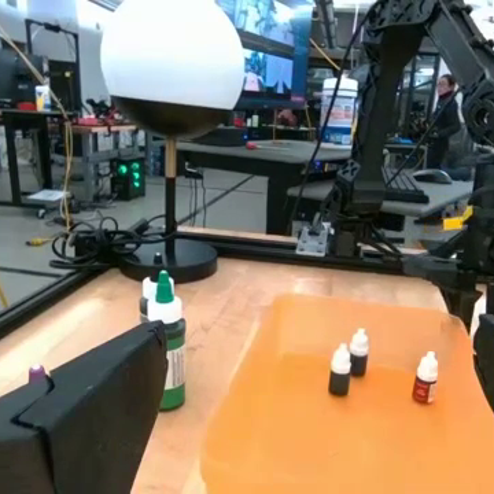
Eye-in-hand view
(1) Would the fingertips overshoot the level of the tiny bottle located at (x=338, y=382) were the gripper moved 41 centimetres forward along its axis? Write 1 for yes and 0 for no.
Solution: 1
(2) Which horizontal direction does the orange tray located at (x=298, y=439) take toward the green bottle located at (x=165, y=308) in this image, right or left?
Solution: left
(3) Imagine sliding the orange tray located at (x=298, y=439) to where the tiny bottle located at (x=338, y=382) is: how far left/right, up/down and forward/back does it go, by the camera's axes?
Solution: right 3.9 centimetres, up 3.1 centimetres, forward 5.1 centimetres
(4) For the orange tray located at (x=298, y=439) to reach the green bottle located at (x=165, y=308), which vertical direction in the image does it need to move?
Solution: up
